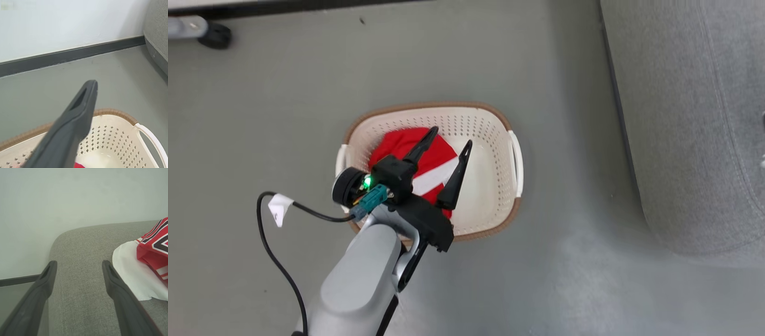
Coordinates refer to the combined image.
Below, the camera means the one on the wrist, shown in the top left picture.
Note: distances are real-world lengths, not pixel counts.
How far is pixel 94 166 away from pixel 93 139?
0.07 m

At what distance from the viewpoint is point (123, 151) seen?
383 mm

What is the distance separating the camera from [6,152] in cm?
31.3

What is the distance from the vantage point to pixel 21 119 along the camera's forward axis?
1.610 feet

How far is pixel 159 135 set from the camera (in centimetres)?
46.1

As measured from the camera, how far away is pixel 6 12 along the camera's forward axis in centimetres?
45.1

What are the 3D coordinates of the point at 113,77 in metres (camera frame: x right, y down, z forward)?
(0.097, -0.022, 0.586)

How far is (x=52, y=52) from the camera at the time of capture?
58.0 centimetres

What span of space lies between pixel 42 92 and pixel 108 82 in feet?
0.64

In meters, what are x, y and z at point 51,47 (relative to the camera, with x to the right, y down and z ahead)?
(-0.092, -0.110, 0.565)

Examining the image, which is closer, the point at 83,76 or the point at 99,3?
the point at 99,3

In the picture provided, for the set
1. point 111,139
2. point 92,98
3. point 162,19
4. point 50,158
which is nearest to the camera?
point 50,158

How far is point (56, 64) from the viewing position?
1.995 feet

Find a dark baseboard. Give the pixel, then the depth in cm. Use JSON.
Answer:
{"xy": [23, 64], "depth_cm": 57.0}

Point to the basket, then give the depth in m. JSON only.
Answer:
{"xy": [115, 112], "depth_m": 0.342}

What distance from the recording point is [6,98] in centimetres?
52.8

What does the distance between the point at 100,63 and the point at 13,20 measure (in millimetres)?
281

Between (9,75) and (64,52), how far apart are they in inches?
6.54

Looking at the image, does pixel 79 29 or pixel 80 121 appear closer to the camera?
pixel 80 121
